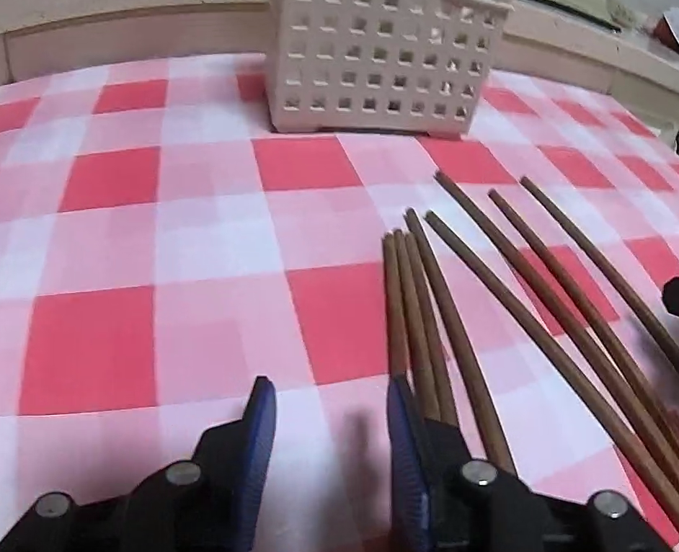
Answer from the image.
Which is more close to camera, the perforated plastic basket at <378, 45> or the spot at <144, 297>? The spot at <144, 297> is closest.
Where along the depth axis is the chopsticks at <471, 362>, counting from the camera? Roughly 16.9 centimetres.
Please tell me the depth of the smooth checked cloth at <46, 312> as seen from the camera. I'd say 15.7 centimetres.
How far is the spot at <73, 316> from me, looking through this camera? It's roughly 15.8 centimetres from the lens.
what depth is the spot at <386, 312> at It's about 18.5 centimetres away.
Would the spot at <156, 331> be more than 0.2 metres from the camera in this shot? No
